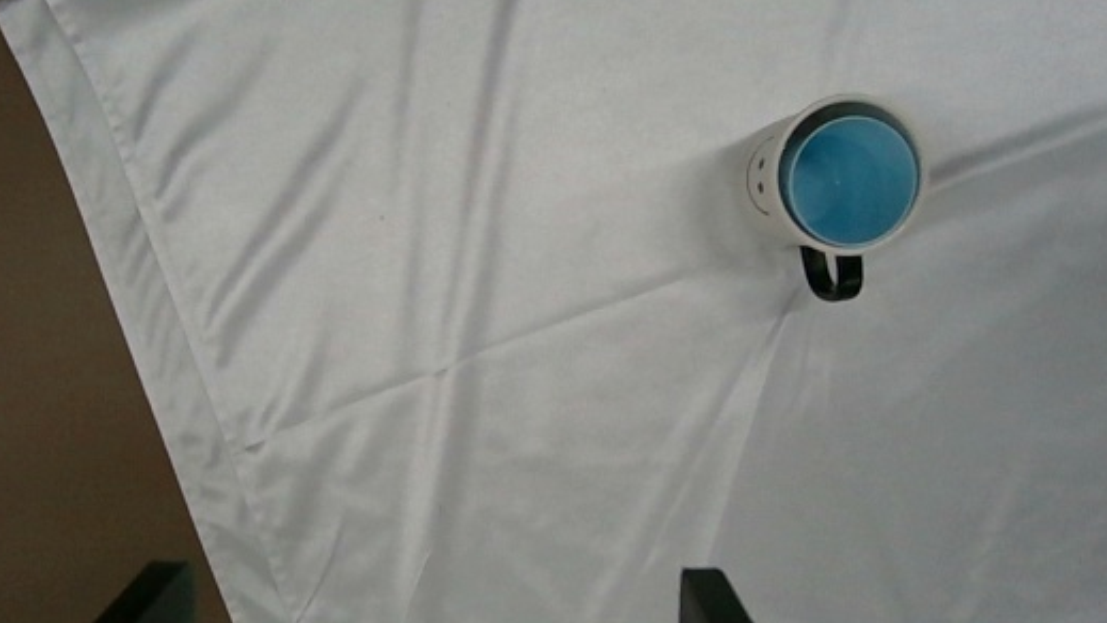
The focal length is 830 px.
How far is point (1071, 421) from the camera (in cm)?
58.4
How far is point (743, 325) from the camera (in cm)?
58.2
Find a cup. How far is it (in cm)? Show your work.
Location: (832, 171)
Edge pixels: (785, 118), (889, 240)
Size in pixels = sqrt((889 - 785)^2 + (240 - 118)^2) = 160 px
True size ≈ 9.5 cm
Distance from the camera = focal length * true size / size in pixels = 830 * 9.5 / 160 = 49.3 cm
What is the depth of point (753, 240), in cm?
57.6
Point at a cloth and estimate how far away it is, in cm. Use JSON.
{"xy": [395, 124], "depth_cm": 57.2}
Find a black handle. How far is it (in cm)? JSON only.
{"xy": [832, 289], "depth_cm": 54.0}
